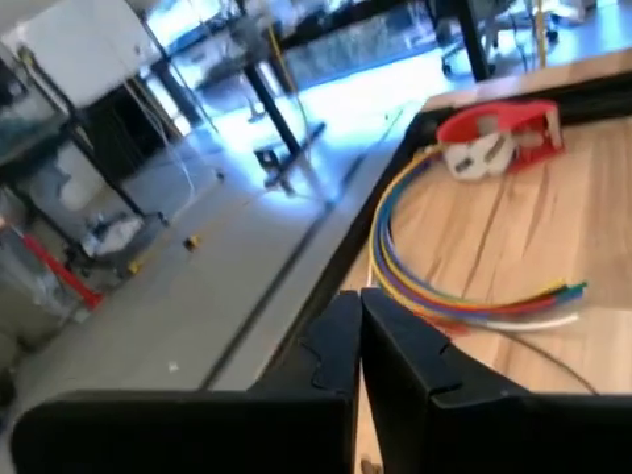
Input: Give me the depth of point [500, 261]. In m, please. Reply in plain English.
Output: 0.41 metres from the camera.
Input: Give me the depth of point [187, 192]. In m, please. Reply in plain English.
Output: 3.59 metres from the camera.
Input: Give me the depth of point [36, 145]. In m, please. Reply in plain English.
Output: 2.63 metres from the camera.
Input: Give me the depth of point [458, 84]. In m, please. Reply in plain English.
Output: 2.72 metres from the camera.
